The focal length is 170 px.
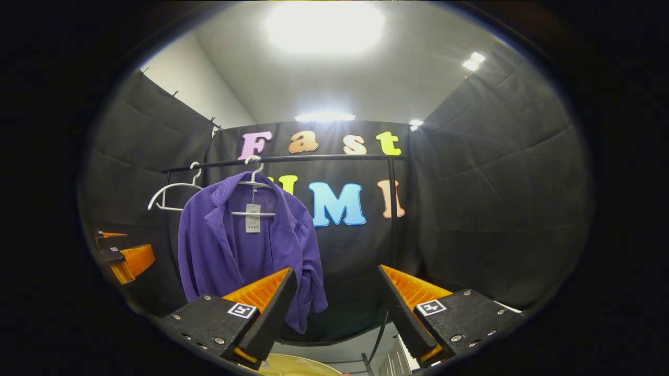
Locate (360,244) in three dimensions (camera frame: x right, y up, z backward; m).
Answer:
(0.116, -0.284, -0.756)

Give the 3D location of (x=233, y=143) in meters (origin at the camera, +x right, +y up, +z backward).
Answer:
(-0.753, 0.407, -1.014)

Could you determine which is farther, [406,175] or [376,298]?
[406,175]

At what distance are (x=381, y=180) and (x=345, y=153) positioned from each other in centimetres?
28.7

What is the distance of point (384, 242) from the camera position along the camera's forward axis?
30.09 inches

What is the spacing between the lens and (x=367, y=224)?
2.617 ft

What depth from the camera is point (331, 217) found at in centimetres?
80.9

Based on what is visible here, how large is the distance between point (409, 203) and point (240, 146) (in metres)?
1.175

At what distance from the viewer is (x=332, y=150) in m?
0.994

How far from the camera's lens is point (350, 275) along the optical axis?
0.696 metres

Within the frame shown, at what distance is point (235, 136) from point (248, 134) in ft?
0.381

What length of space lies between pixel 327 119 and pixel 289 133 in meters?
0.320

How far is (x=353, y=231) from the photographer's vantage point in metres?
0.782

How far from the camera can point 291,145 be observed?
1.007 meters

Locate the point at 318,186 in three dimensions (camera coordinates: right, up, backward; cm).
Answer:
(-9.5, 3.3, -87.7)

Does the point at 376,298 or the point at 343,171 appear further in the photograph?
the point at 343,171

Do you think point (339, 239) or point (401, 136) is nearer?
point (339, 239)

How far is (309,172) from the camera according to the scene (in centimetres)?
92.4

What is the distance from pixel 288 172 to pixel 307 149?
20.8 cm

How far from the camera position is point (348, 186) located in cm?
87.8

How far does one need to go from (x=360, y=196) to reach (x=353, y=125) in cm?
59.8
